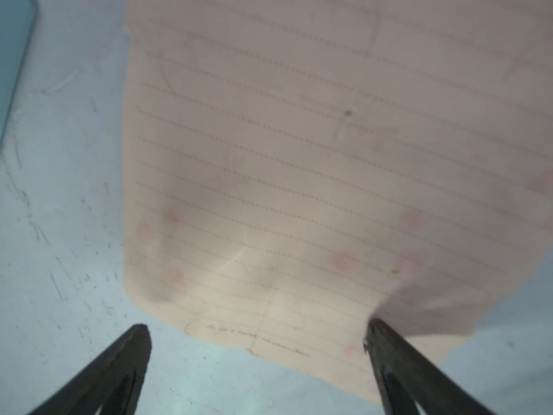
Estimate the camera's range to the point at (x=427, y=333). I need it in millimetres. It's about 99 millimetres away.
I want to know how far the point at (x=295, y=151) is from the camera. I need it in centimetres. 7.5 centimetres or so.
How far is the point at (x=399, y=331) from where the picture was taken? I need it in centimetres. 10.0 centimetres.
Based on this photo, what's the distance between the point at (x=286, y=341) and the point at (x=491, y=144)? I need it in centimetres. About 10.2 centimetres.
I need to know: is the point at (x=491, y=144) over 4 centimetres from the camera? yep
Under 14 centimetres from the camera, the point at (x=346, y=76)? yep
